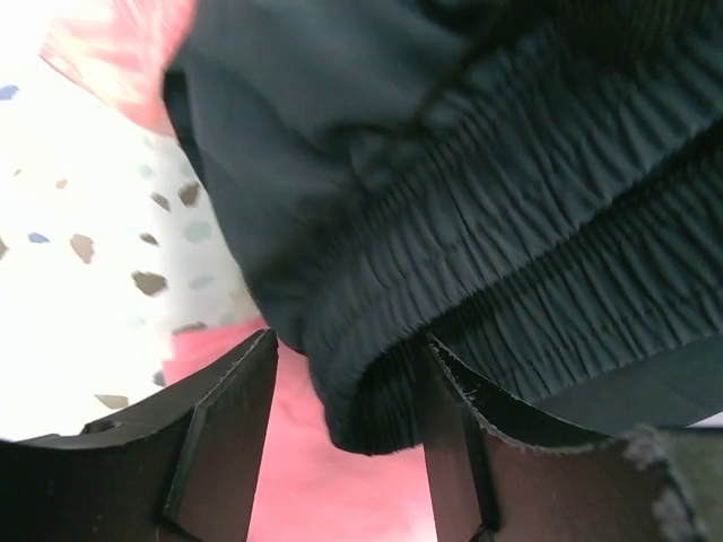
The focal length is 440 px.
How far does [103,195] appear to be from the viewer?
0.266 m

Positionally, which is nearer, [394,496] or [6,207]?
[6,207]

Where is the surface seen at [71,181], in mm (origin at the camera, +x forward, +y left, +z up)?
(260, 177, 56)

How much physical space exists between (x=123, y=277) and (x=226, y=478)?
20.1 cm

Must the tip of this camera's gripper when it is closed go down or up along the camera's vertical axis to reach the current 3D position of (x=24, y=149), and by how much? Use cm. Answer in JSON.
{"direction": "up", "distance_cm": 9.7}

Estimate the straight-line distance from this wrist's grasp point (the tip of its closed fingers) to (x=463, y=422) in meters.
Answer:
0.072

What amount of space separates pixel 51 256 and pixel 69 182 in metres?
0.049

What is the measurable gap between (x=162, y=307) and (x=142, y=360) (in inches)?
1.29

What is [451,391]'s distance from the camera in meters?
0.096

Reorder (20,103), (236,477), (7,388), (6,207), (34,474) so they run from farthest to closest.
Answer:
(20,103) → (6,207) → (7,388) → (236,477) → (34,474)

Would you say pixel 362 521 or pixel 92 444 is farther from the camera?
pixel 362 521

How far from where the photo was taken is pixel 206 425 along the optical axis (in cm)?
8.3

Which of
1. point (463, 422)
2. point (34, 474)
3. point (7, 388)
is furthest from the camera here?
point (7, 388)

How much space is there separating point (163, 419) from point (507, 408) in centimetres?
6.5

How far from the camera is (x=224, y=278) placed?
0.289 meters

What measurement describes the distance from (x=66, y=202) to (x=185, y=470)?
0.244 meters

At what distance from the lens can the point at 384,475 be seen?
285mm

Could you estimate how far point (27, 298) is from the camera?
22.8 cm

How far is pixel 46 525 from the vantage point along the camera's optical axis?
1.84 inches

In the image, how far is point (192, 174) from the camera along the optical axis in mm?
303

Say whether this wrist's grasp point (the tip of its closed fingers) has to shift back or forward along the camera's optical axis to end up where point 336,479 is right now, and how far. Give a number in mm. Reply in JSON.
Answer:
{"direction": "forward", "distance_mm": 120}

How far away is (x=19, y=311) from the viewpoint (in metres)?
0.224

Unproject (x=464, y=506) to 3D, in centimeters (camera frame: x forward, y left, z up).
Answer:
(7.6, -1.7, -4.0)

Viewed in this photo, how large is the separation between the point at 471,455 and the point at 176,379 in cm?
20.2

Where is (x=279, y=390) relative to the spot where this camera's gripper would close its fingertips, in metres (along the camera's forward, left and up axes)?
(0.116, 0.045, -0.045)

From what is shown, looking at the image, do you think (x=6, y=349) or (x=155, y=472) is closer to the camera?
(x=155, y=472)

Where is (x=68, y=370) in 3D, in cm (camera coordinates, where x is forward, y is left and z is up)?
(22.6, 15.6, -5.0)
